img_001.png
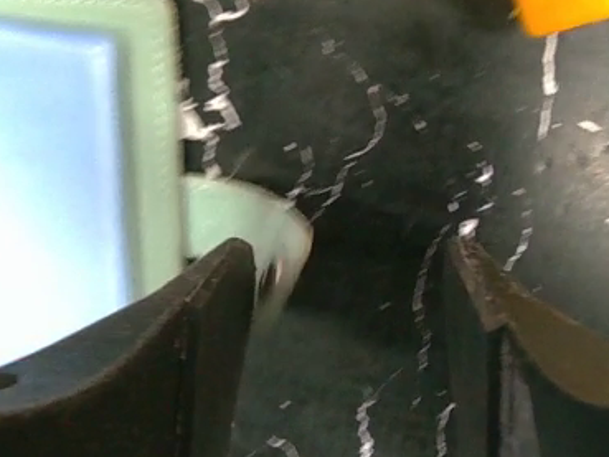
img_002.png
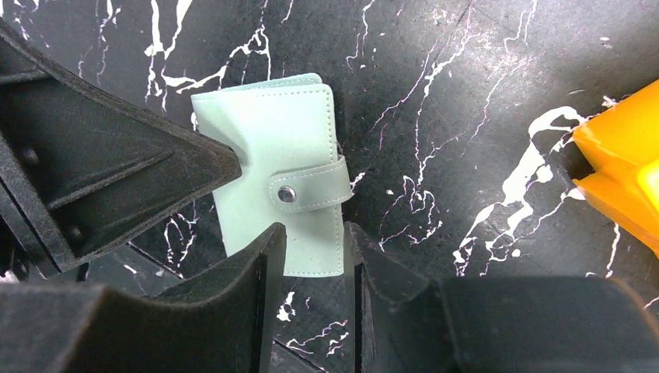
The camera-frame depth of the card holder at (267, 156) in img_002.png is 173mm.
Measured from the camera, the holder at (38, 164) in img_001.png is 172mm away.
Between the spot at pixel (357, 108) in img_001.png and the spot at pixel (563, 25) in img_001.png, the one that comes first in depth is the spot at pixel (563, 25) in img_001.png.
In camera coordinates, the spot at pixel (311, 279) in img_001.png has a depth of 181mm.
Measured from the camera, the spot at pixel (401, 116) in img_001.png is 160mm away.
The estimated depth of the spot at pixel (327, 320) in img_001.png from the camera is 184mm.
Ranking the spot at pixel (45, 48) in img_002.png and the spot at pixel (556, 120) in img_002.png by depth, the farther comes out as the spot at pixel (45, 48) in img_002.png.
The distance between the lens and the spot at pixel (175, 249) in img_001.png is 180mm.
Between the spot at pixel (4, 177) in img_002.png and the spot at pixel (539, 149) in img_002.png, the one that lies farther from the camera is the spot at pixel (539, 149) in img_002.png.
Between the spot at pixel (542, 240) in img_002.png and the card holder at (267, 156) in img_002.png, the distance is 145mm.
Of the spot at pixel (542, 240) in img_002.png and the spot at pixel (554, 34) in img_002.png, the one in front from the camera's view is the spot at pixel (554, 34) in img_002.png.
